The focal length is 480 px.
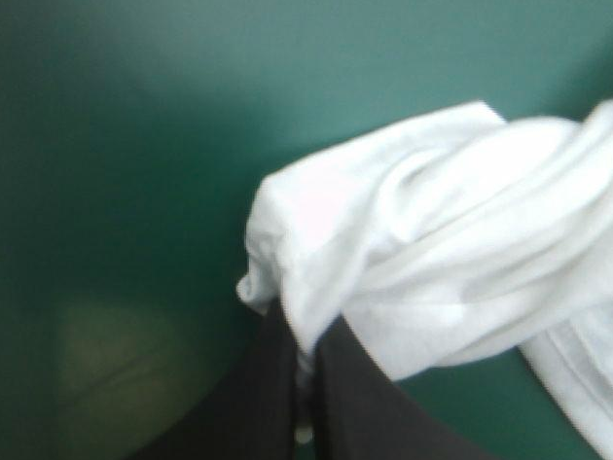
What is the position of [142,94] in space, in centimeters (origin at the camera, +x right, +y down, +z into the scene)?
(-4.0, -3.3, 11.5)

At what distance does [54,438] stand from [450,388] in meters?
0.108

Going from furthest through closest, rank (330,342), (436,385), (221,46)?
(436,385) > (221,46) > (330,342)

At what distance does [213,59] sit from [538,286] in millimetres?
98

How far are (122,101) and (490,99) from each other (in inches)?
3.66

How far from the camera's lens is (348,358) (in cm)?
8.9

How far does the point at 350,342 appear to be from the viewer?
0.094 metres

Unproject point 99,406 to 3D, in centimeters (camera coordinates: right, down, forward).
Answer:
(-5.5, 4.7, 13.1)

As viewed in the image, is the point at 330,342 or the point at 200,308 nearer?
the point at 330,342

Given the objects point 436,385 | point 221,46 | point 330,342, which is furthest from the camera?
point 436,385

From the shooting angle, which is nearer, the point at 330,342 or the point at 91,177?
the point at 330,342

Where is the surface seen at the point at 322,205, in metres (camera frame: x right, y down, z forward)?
(0.004, -0.006, 0.117)

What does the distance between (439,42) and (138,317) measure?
0.343 ft

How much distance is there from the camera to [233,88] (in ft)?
0.384

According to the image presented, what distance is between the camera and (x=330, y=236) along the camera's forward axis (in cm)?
11.6

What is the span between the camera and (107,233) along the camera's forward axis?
0.397 feet

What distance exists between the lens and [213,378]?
133 millimetres

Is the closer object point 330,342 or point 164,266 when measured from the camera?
point 330,342

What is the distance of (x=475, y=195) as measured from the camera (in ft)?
0.390

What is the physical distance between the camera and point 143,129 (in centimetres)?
11.7

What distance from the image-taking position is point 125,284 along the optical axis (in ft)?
0.408

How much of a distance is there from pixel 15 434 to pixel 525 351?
0.138 m
